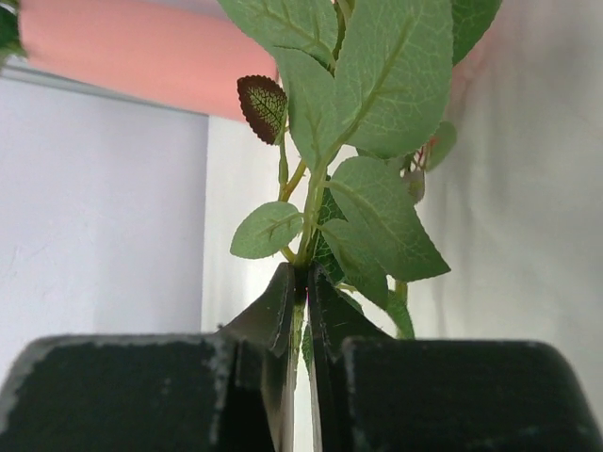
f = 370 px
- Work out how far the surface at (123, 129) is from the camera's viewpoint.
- approx. 74.1 centimetres
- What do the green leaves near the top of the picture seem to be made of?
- Probably fabric, like an artificial plant
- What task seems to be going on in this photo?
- The robot is gripping a leafy stem, perhaps to move or arrange it.
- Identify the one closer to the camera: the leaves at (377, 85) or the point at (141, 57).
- the leaves
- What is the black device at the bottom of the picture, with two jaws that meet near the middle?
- Gripper
